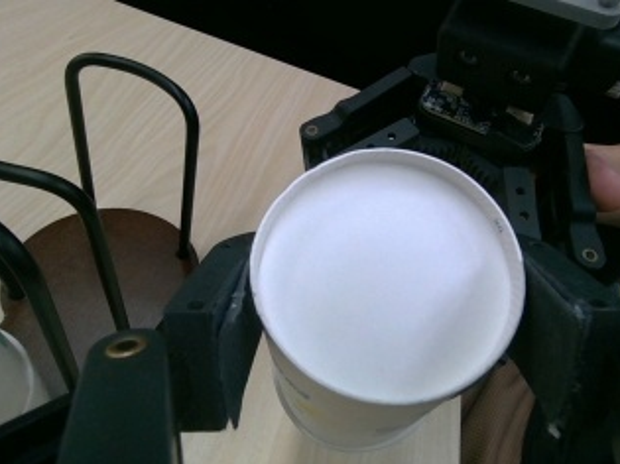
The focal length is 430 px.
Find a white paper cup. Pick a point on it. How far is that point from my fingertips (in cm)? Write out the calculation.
Where the fingertips would meet: at (373, 264), depth ≈ 11.4 cm
White paper cup: at (386, 274), depth ≈ 8.2 cm
Forward = object depth - fingertip depth = 8.2 - 11.4 = -3.2 cm
Right of the fingertips ≈ 0.0 cm
Down from the fingertips ≈ 0.0 cm
Straight-line distance = sqrt(forward^2 + right^2 + down^2) = sqrt((-3.2)^2 + 0.0^2 + 0.0^2) = 3.2 cm
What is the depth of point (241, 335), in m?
0.081
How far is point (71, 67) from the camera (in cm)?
20.4
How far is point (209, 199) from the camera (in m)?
0.334
